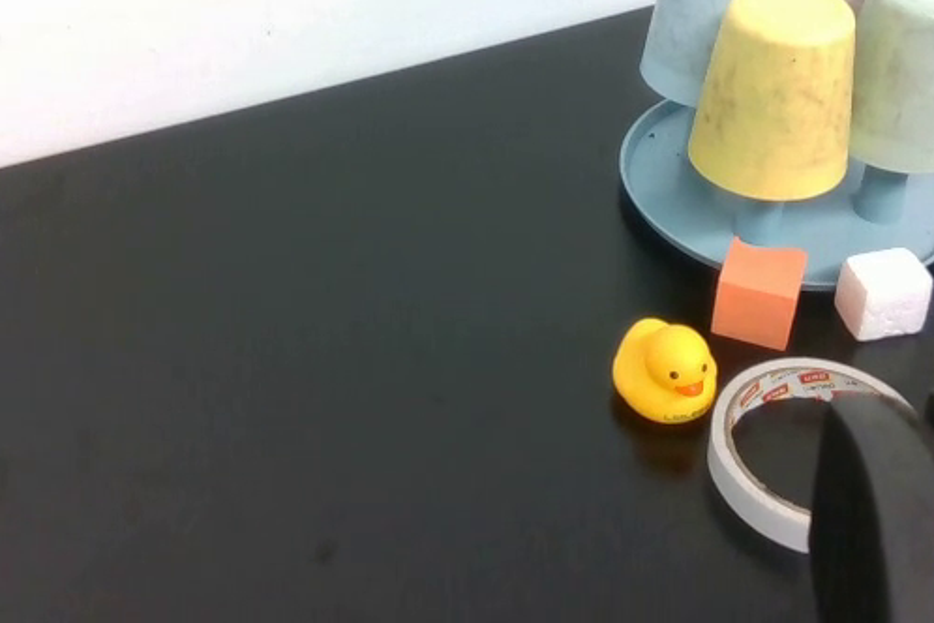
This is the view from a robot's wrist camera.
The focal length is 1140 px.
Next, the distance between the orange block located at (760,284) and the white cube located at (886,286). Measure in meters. roughly 0.062 m
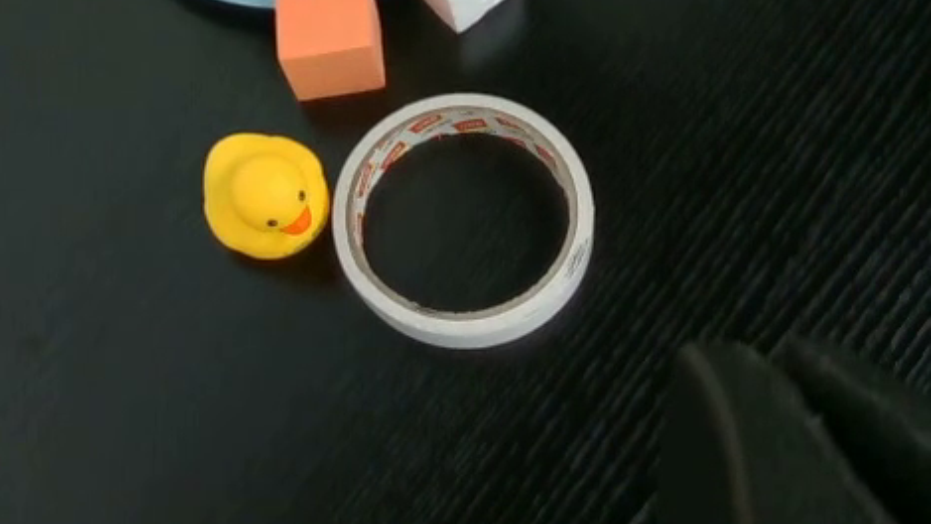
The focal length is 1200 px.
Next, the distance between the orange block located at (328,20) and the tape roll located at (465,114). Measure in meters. roughly 0.065 m
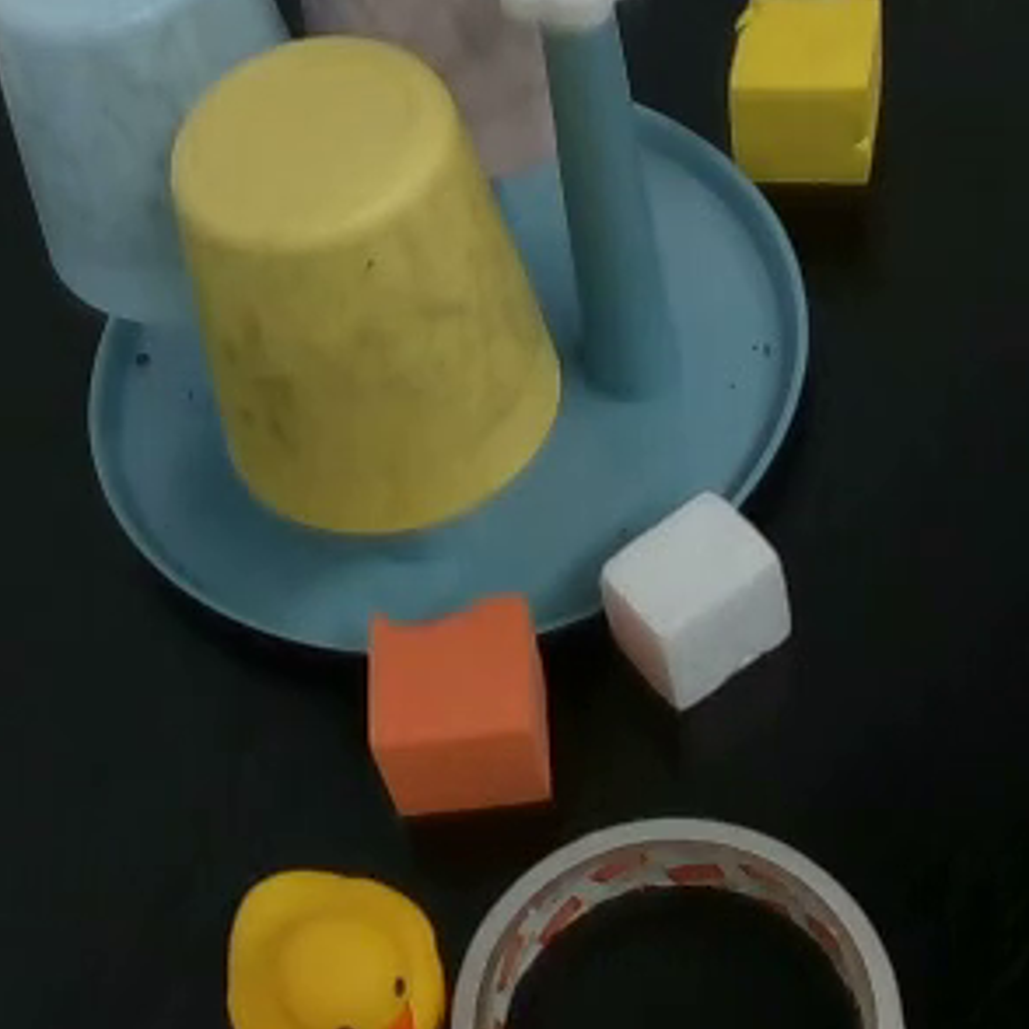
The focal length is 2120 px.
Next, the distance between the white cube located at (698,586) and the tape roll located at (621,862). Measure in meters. roughly 0.069 m
